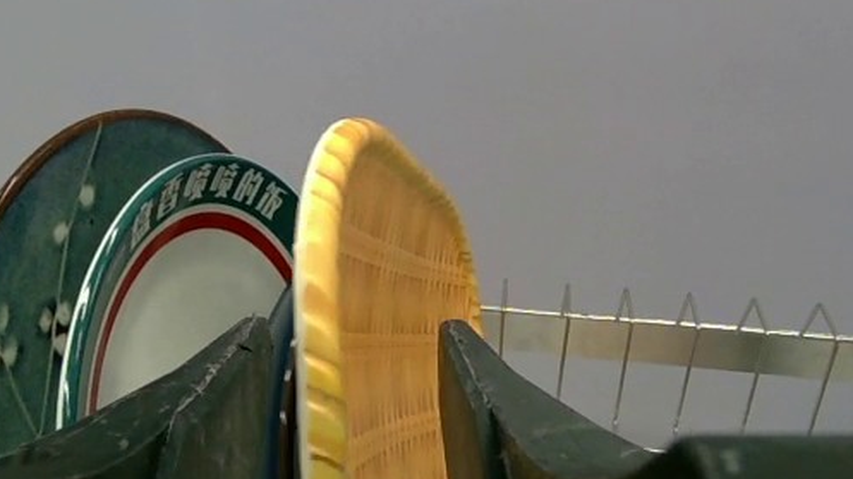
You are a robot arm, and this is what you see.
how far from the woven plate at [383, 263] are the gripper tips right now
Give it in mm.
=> Around 56 millimeters to the woven plate at [383, 263].
